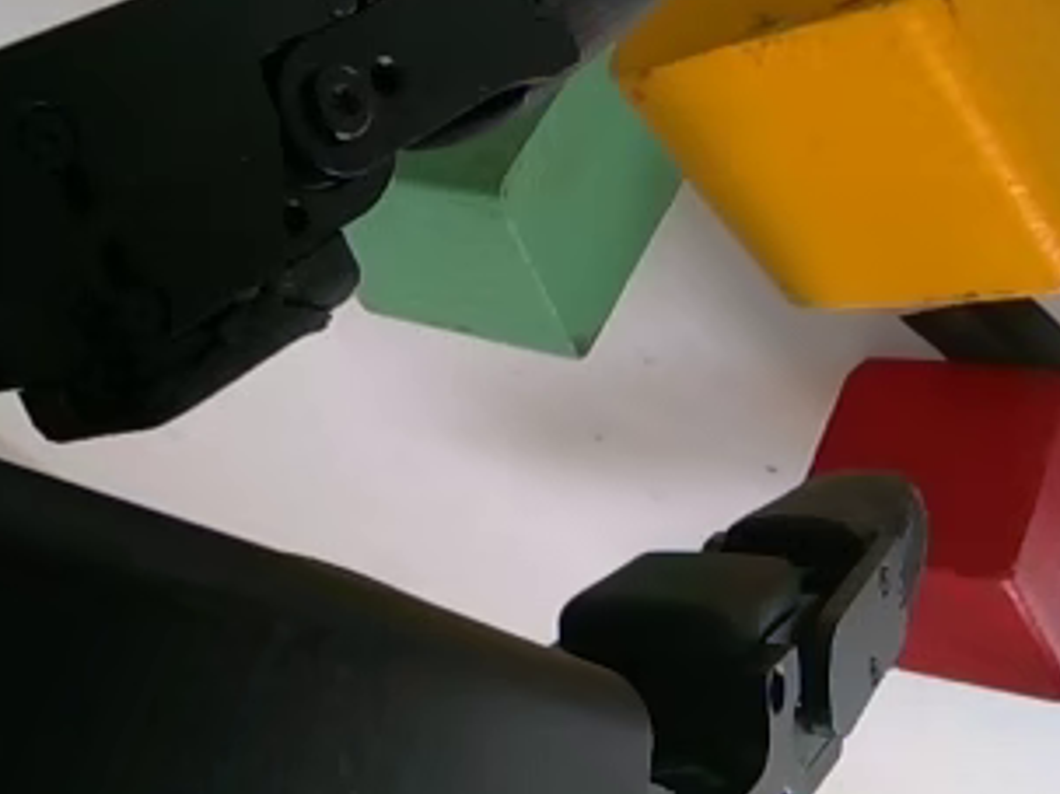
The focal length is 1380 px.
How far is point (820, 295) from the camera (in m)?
0.191
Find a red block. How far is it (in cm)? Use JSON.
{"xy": [1002, 449], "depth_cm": 25.4}
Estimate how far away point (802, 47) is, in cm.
15.4
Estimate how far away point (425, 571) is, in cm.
56.5
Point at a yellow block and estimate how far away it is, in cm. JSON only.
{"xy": [900, 61], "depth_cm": 15.0}
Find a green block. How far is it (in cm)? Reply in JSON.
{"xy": [512, 236], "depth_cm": 21.5}
